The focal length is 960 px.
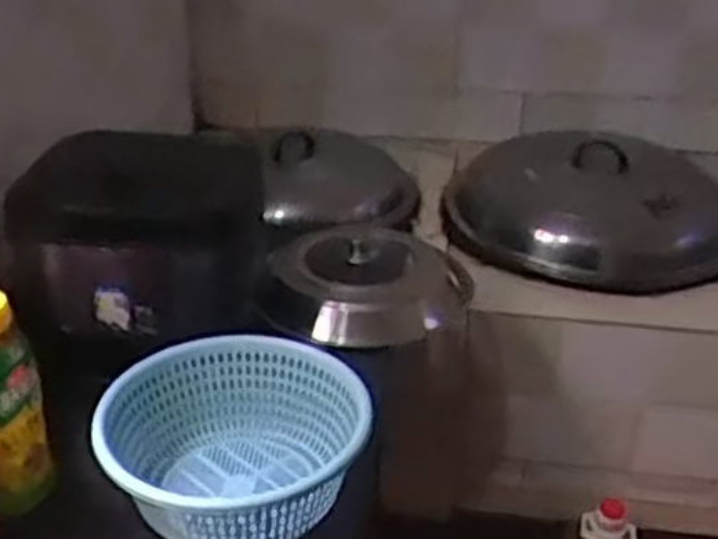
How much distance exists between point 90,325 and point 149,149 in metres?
0.231

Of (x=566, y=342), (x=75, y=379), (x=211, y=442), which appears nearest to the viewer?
(x=211, y=442)

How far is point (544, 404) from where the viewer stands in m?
1.561

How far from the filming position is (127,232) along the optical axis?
109.9cm

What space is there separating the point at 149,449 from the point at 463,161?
115.0cm

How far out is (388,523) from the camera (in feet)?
5.450

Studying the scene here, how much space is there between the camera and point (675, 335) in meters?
1.487

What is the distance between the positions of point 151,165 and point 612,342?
0.764 metres

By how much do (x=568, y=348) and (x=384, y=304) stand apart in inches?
15.16

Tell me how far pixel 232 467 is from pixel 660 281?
0.838 m

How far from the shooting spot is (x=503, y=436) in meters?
1.594

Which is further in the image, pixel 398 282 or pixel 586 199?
pixel 586 199

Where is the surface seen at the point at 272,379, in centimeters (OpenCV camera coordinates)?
(-9.7, 12.3, 107.3)

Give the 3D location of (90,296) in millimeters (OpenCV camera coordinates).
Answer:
(-318, 32, 1126)

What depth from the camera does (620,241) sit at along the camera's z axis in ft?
5.264

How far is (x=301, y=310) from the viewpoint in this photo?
4.066ft

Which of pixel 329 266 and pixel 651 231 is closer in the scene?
pixel 329 266

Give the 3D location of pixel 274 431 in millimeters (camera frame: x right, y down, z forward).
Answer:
(-94, 180, 1064)

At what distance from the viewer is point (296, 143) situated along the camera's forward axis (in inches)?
70.21

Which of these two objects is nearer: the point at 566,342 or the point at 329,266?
the point at 329,266

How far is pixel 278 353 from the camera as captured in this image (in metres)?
1.069

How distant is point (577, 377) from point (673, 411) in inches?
6.43

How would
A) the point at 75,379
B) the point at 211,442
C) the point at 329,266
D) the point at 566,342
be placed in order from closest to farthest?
the point at 211,442, the point at 75,379, the point at 329,266, the point at 566,342
